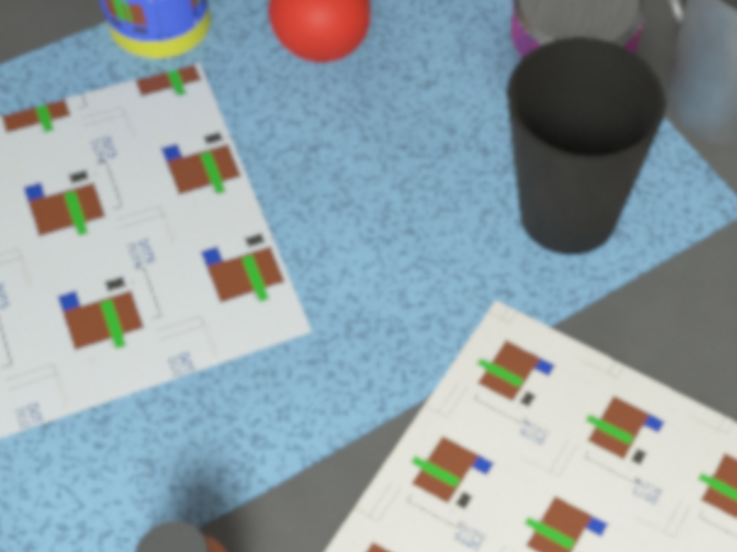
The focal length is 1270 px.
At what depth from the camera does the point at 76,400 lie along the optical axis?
2.313 ft

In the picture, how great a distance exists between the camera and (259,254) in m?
0.750

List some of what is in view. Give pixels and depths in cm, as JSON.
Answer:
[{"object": "mug", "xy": [728, 44], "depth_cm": 71.1}, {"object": "cup", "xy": [580, 117], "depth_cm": 72.9}]

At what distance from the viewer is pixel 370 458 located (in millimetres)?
680

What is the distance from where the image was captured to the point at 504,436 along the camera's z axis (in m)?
0.680
